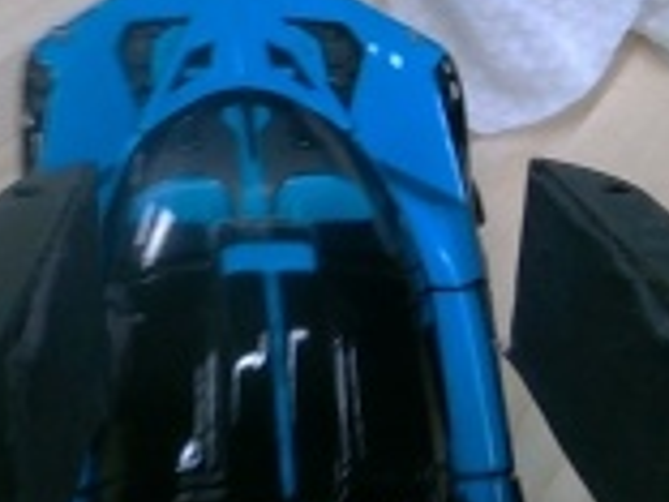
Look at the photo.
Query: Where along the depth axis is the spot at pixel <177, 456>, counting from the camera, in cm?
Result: It's about 9.4 cm away.
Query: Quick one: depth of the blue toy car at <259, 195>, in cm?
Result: It's roughly 11.7 cm from the lens.
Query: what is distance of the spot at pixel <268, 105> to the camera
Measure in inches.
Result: Depth: 5.1 in.
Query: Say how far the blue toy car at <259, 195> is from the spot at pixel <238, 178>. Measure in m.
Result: ~0.005 m
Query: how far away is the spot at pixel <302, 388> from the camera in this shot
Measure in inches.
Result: It's 3.8 in away.
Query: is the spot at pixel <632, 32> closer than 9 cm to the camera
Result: no
